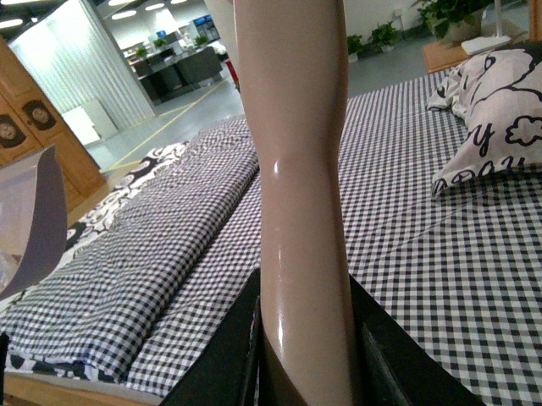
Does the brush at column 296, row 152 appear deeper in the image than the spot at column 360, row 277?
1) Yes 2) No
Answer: 2
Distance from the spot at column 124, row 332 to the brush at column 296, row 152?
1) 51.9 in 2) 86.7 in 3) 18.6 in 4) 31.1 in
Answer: 4
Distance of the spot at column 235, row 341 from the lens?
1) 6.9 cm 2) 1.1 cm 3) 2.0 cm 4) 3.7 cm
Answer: 1
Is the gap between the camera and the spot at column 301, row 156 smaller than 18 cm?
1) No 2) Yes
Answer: 2
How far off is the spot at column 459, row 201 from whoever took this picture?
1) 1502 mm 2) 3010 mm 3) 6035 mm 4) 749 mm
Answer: 4
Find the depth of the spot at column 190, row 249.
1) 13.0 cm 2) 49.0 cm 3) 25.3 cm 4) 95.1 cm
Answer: 4
